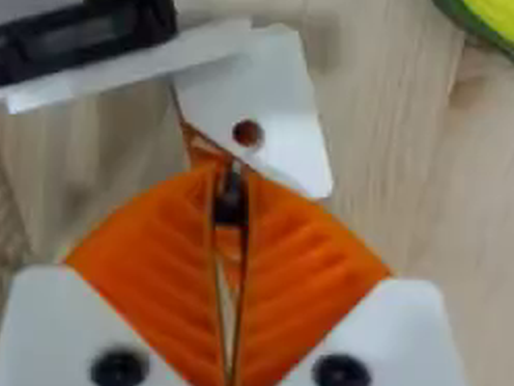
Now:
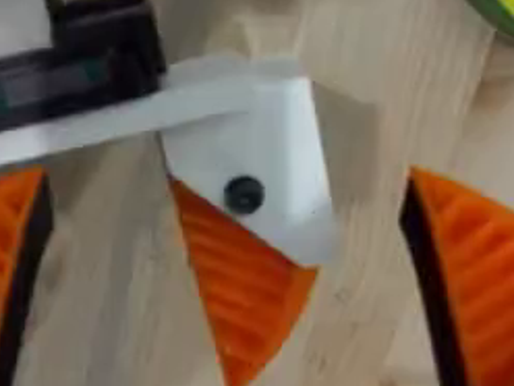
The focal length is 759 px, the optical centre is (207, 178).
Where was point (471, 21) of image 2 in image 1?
[443, 28]
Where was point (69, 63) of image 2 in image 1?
[97, 17]
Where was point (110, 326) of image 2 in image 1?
hidden
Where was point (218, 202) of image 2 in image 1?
[227, 141]
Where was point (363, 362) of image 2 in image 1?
hidden
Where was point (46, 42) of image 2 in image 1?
out of view
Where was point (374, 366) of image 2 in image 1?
hidden
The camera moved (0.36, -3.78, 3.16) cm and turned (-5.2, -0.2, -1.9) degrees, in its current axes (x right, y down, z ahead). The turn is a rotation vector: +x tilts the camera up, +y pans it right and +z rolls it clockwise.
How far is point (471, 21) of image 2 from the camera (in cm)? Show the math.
In image 1: (443, 28)
Lens distortion: small
Corrected for the turn = (443, 28) rotated by (5.2, 0.2, 1.9) degrees = (457, -37)
Shift in y = -37 - 21 = -58 px
Pixels from centre = -37 - 178 = -215 px
Depth = (focal length * move down - pixels from centre * move ahead) / shift = (759 * (-3.78) - (-215) * 3.16) / (-58) = (-2869.02 - (-679.4)) / (-58) = -2189.62 / (-58) = 37.8 cm
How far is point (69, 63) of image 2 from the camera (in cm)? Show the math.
In image 1: (97, 17)
Lens distortion: small
Corrected for the turn = (97, 17) rotated by (5.2, 0.2, 1.9) degrees = (104, -60)
Shift in y = -60 - 63 = -123 px
Pixels from centre = -60 - 178 = -238 px
Depth = (focal length * move down - pixels from centre * move ahead) / shift = (759 * (-3.78) - (-238) * 3.16) / (-123) = (-2869.02 - (-752.08)) / (-123) = -2116.94 / (-123) = 17.2 cm
